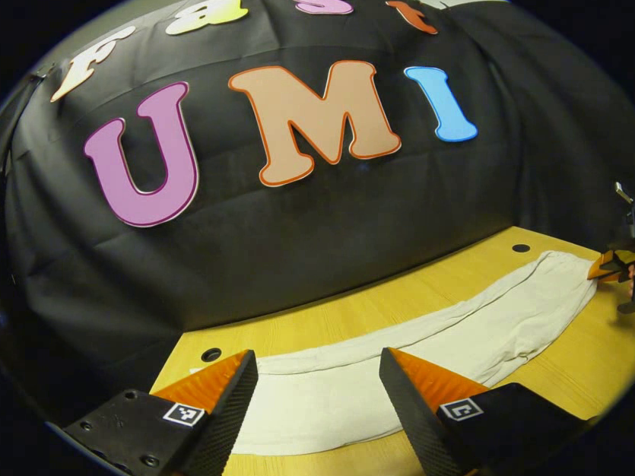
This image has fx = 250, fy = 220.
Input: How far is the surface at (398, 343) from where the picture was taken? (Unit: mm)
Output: ~337 mm
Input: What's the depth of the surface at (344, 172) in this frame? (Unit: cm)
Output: ~48.8 cm
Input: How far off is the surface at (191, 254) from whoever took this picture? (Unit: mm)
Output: ~469 mm
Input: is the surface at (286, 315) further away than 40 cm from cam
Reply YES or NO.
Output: YES
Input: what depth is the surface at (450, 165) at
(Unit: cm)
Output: ~53.1 cm
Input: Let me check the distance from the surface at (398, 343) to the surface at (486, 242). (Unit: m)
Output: ~0.505 m
